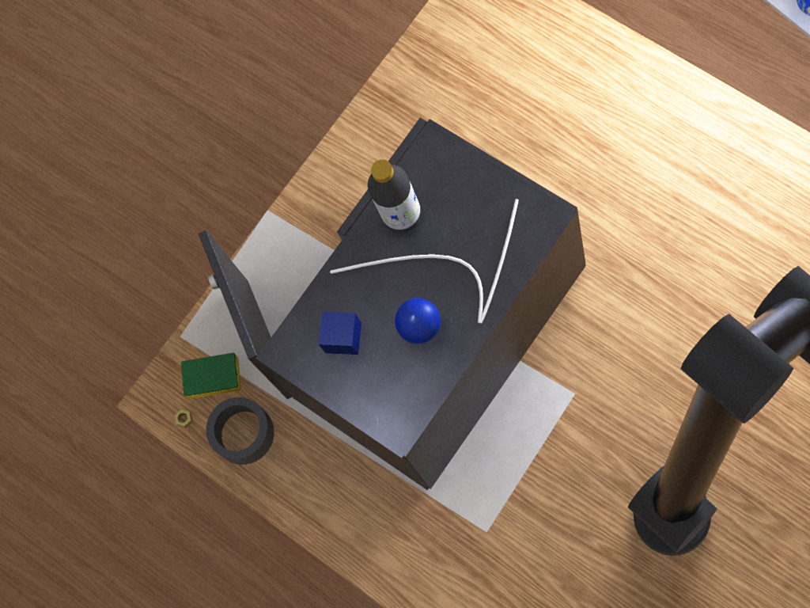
How far away does the nut at pixel column 180, row 415 sit from the point where this was shot, in metres? Round it.
2.6 m.
Estimate how far from the lens the ball at pixel column 417, row 321 is. Answer in metres. Round it.
2.3 m.
Between pixel column 432, row 393 and pixel column 550, row 149, which is nearer the lens?
Pixel column 432, row 393.
Compute the depth of pixel column 809, row 258 in camera coordinates. Answer in metres. Round it.
2.5 m.
Relative to pixel column 422, row 47, how far back does pixel column 395, row 17 sit, in metres? Round it.
0.7 m.
